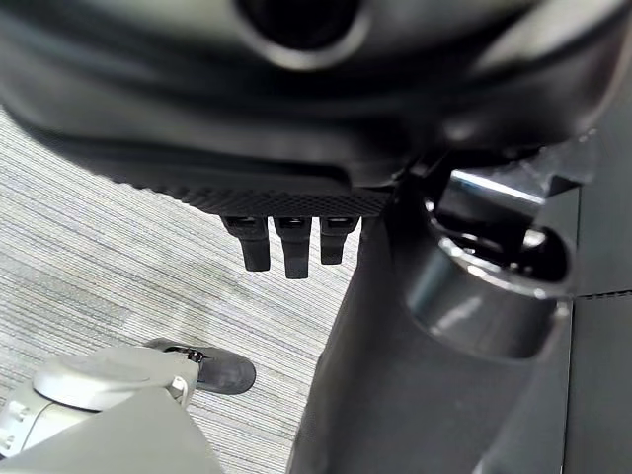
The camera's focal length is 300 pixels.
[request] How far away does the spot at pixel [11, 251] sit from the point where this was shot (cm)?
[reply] It's about 45.2 centimetres away.
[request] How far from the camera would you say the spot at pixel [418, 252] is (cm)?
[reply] Somewhere near 6.7 centimetres.
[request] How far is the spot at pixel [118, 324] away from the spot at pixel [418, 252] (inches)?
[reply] The distance is about 23.0 inches.
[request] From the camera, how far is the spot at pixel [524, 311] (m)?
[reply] That's 0.061 metres.
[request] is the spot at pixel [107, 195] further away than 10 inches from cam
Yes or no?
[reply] Yes
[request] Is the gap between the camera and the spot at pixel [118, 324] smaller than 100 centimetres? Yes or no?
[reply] Yes
